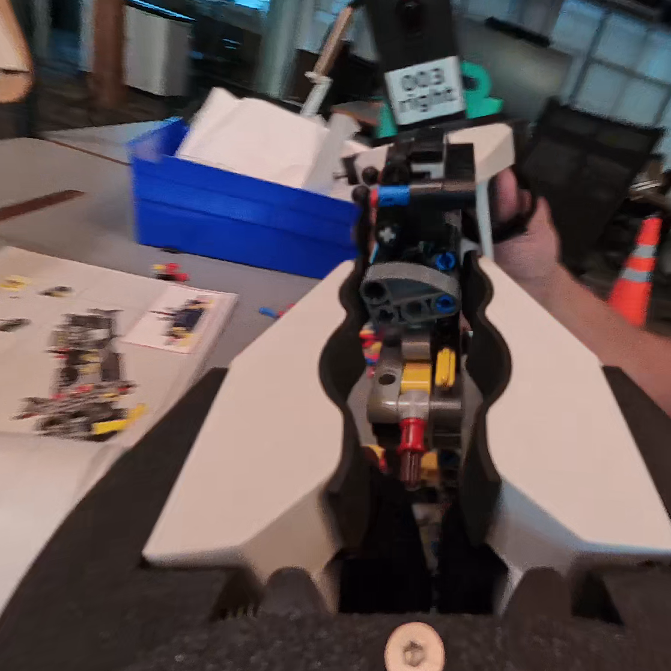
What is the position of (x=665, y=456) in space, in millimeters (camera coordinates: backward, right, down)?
(-69, 52, 19)

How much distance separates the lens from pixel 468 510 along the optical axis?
8.4 cm

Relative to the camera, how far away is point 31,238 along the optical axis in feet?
1.698

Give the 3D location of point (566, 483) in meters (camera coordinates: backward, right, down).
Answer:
(-0.068, 0.035, 0.022)

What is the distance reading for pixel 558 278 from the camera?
301 millimetres

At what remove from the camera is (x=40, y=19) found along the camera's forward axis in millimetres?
5234

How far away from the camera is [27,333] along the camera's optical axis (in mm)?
384

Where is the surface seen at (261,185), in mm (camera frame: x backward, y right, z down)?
(-513, -70, -155)

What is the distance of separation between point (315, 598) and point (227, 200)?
0.505 meters

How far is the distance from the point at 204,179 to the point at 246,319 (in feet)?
0.511

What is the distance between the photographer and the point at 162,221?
1.774 ft

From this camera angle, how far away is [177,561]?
2.68 inches

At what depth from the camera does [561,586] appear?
5.6cm

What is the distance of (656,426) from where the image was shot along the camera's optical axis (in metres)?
0.074
